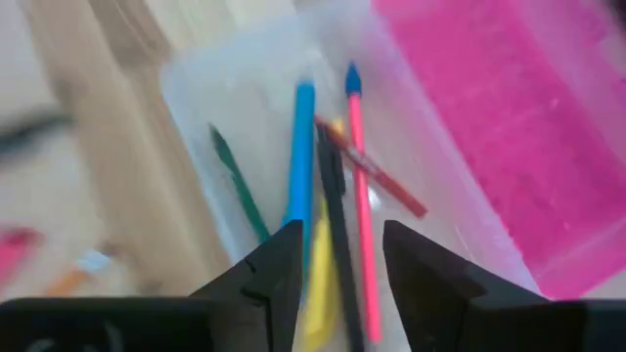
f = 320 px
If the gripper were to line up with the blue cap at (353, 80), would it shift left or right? Right
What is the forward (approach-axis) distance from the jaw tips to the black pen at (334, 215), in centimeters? Approximately 7.3 cm
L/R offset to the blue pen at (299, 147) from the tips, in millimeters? Left by 19 mm
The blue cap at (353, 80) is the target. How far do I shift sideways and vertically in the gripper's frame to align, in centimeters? Right by 1.5 cm and up by 4.3 cm
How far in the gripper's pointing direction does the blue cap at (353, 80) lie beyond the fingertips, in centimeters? Approximately 11.9 cm
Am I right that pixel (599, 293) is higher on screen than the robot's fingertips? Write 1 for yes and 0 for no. 0
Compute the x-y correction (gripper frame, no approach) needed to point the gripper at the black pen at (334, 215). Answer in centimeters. Right by 0.2 cm and down by 3.2 cm
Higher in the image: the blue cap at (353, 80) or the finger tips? The blue cap at (353, 80)
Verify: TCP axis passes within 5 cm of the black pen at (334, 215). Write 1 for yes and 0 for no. 1
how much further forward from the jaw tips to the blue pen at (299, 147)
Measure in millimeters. Approximately 93 mm
